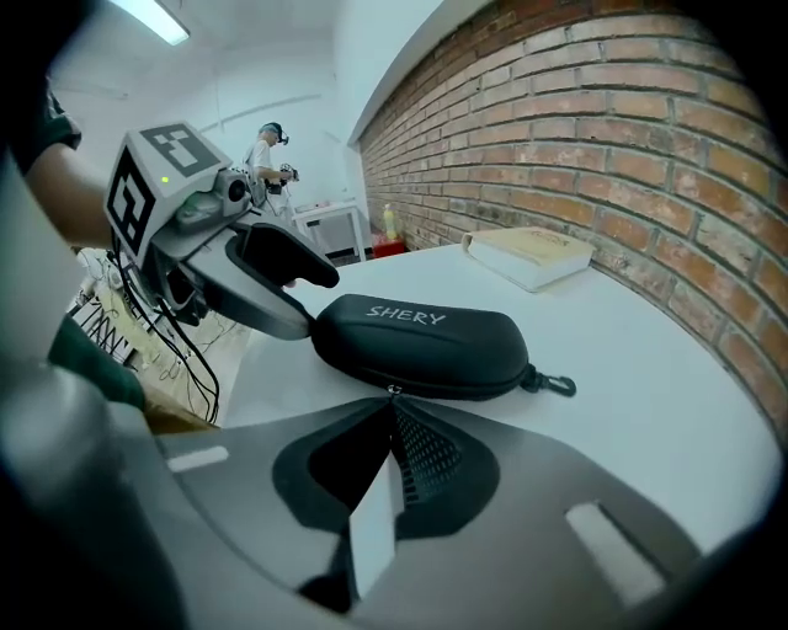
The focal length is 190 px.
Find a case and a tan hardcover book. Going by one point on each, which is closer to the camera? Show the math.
Case: pixel (425, 351), depth ≈ 11.5 cm
Tan hardcover book: pixel (532, 256), depth ≈ 20.8 cm
Compare the depths: 11.5 < 20.8
Closer to the camera: case
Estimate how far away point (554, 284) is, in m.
0.230
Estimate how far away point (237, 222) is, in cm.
12.1
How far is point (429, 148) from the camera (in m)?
0.669
